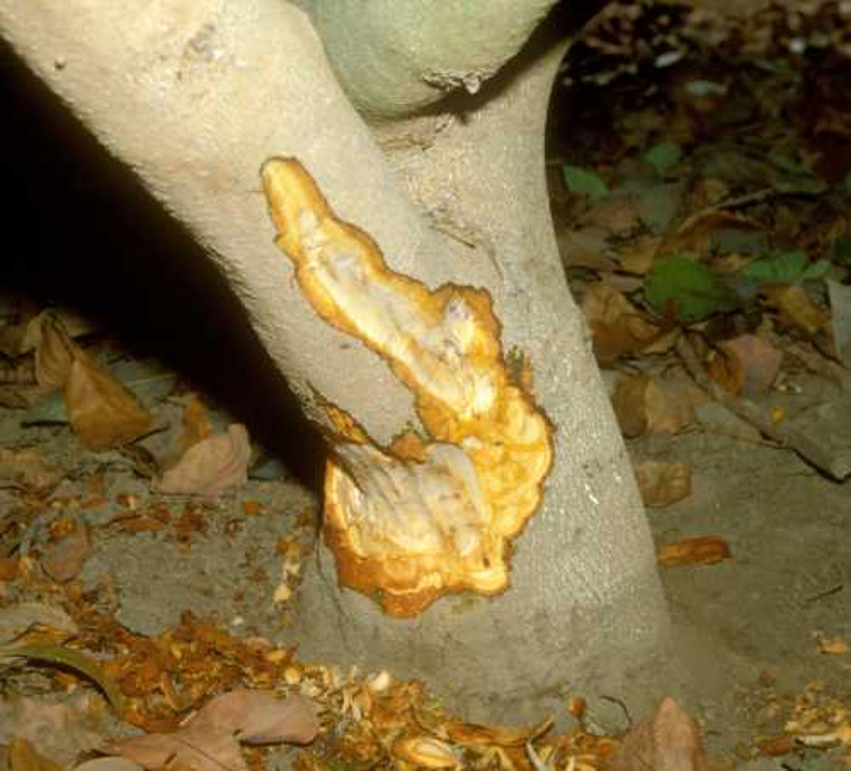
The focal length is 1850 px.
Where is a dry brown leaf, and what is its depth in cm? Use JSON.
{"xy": [261, 717], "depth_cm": 96.9}
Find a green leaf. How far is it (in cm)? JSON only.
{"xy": [686, 290], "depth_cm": 134.7}
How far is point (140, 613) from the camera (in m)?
1.058
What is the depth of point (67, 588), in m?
1.079
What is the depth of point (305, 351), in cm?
86.8
